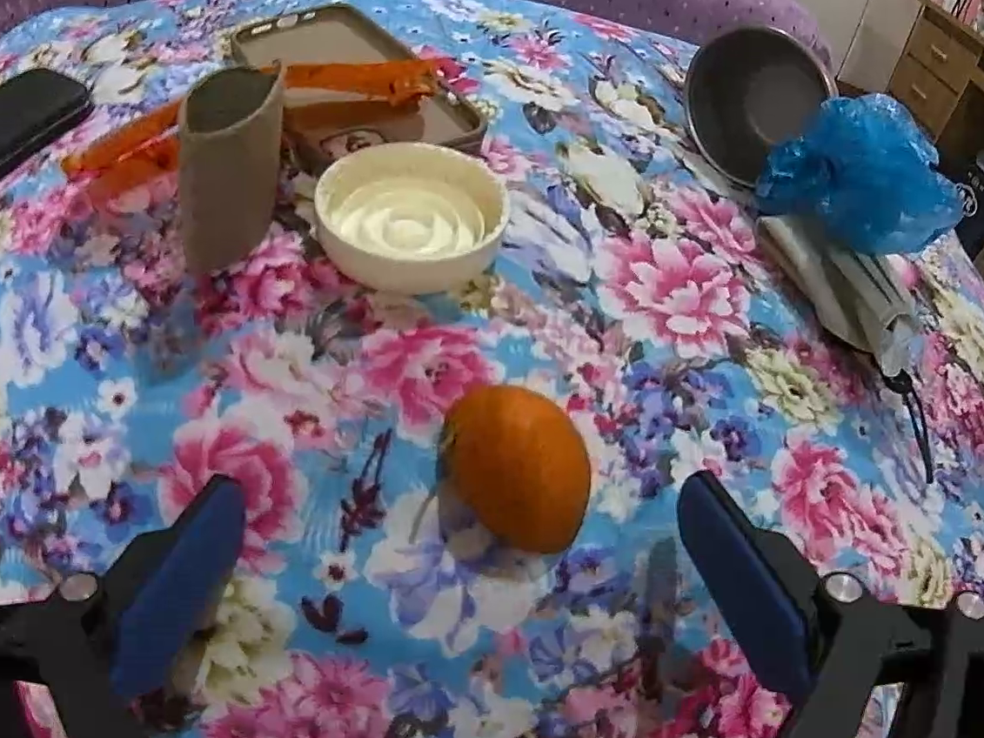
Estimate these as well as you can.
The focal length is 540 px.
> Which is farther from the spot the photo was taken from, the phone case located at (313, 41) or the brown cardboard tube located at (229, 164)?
The phone case.
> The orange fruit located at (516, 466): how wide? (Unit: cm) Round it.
Probably around 4 cm.
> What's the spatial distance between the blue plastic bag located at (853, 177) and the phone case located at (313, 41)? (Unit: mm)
Estimated: 261 mm.
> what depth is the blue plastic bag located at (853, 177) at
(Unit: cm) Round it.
Depth: 15 cm.
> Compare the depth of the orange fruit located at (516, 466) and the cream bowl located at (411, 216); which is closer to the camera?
The orange fruit, by the look of it.
